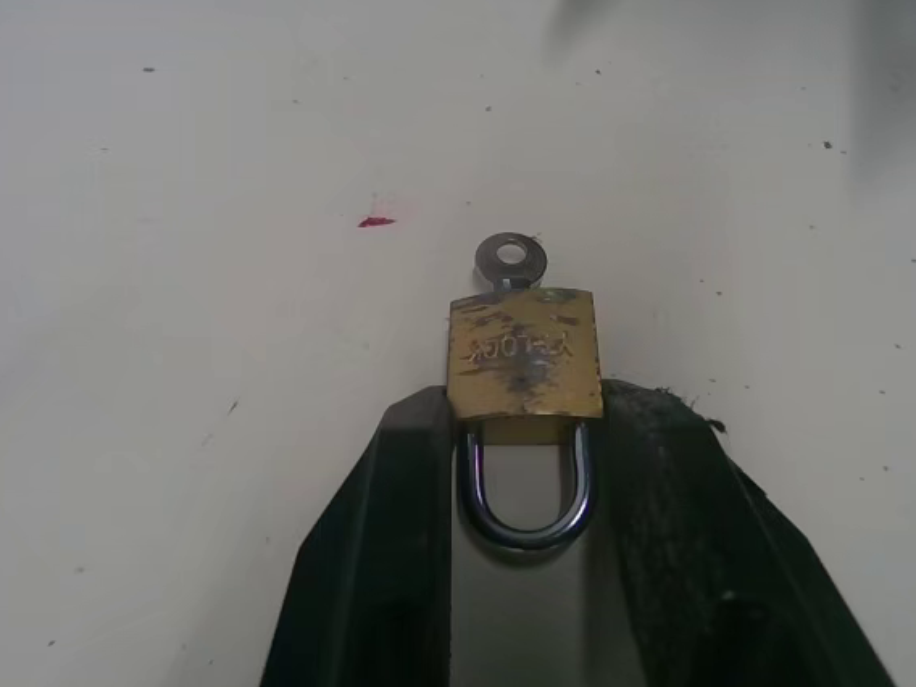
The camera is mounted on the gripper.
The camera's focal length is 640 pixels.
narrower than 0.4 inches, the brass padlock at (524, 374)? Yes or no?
No
